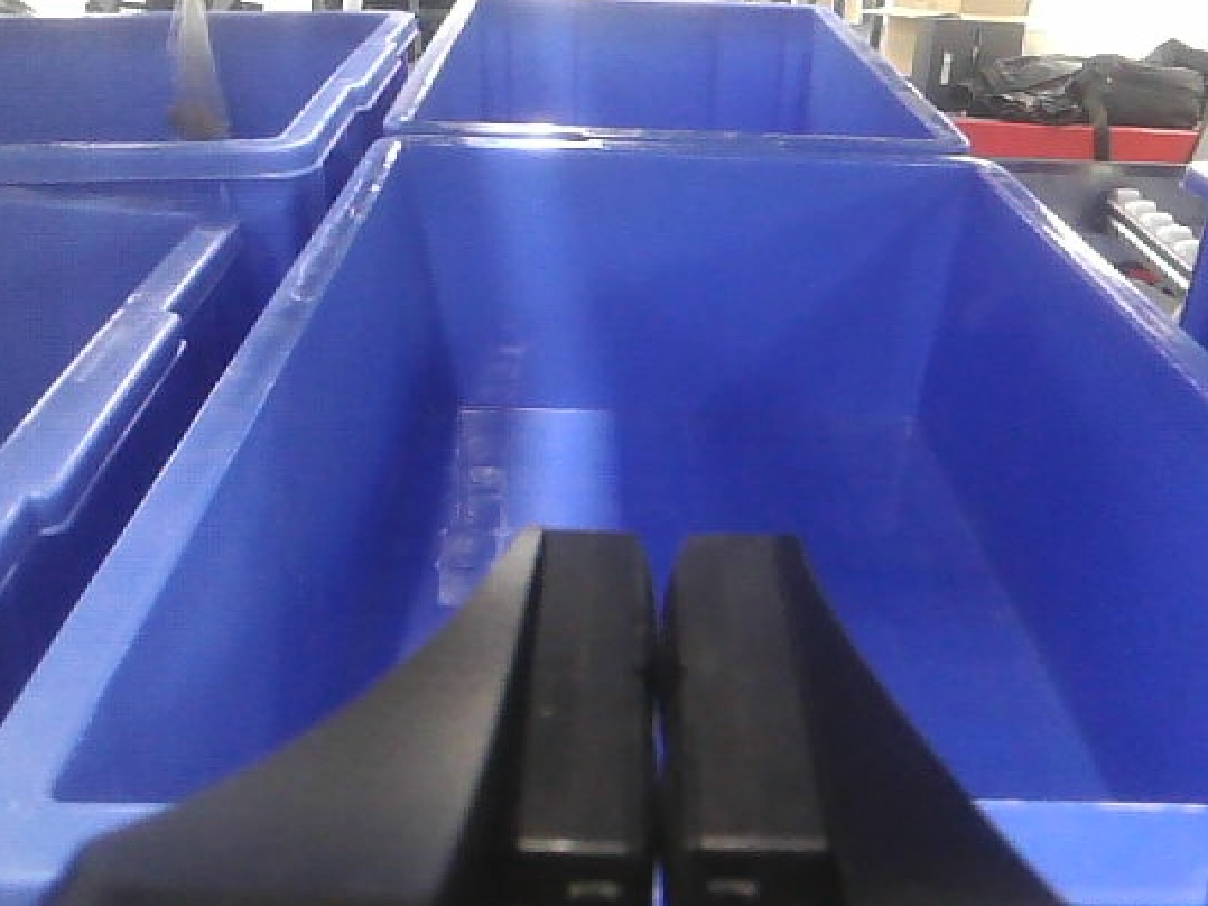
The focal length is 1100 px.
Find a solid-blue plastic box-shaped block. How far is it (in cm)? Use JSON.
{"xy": [514, 63], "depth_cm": 102.8}
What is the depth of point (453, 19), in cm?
91.6
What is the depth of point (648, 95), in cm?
104.0
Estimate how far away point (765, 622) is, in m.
0.10
